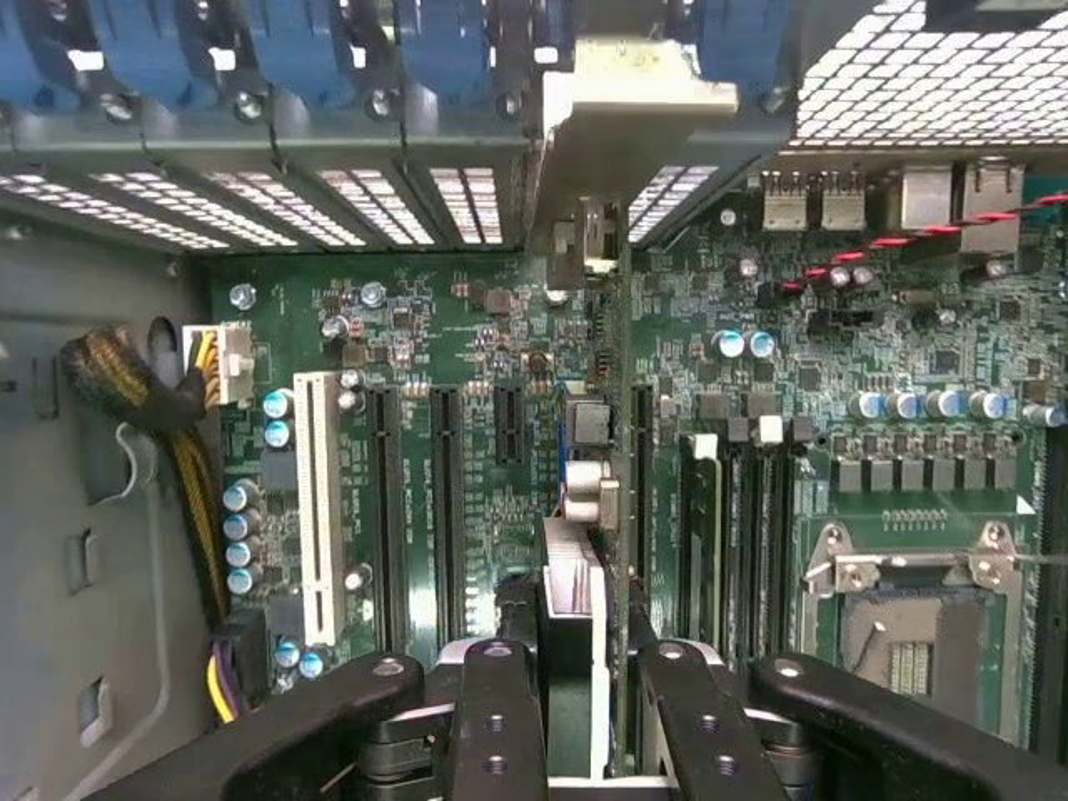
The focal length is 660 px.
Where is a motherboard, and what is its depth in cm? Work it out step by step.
Pixel: (836, 429)
Edges: (221, 422), (1044, 479)
Span in pixels = √((1044 − 221)² + (479 − 422)²) = 825 px
Real span ≈ 27.7 cm
Depth = focal length × real span ÷ span in pixels = 660 × 27.7 ÷ 825 = 22.2 cm
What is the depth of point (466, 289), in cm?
21.2
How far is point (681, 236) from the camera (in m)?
0.21
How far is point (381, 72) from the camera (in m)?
0.10
